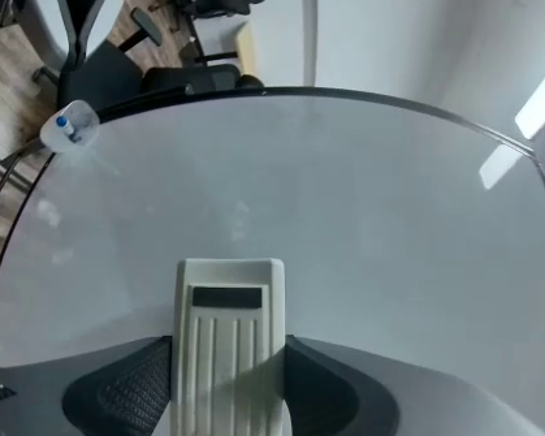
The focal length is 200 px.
Check which of point <208, 198> and the ribbed eraser near <229, 368> is farther from the camera.
point <208, 198>
From the camera's point of view, is the whiteboard near <341, 204> or point <288, 271> farther away?
whiteboard near <341, 204>
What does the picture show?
A pale ribbed block sits between two dark gripper fingers over a glossy, curved-edged pale surface, with chairs on a wood-look floor behind.
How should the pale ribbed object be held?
Firmly by its two long sides.
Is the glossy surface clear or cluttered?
The glossy surface is mostly clear.
closest to cam between point <210, 208> and point <371, 299>?
point <371, 299>
hey which is further back, point <90, 244> or point <69, 133>
point <69, 133>
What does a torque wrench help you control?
It helps you control how tightly a bolt or nut is turned.
